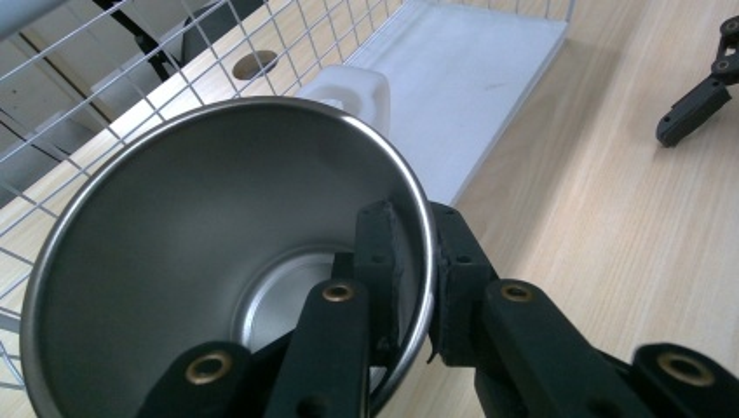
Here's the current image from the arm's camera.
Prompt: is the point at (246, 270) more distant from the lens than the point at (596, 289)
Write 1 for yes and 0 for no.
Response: 0

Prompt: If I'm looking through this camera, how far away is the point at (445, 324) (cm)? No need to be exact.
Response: 8 centimeters

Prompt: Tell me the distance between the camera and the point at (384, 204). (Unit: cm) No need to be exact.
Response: 11 centimeters

